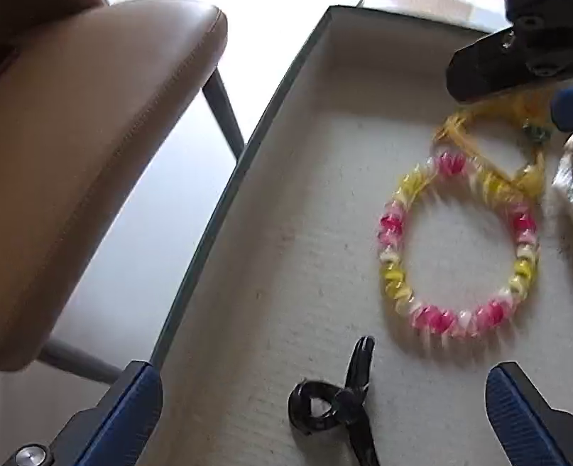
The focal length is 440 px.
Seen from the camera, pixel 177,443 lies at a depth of 138 millimetres.
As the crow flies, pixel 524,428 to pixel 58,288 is 386 millimetres.
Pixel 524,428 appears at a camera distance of 78 millimetres.
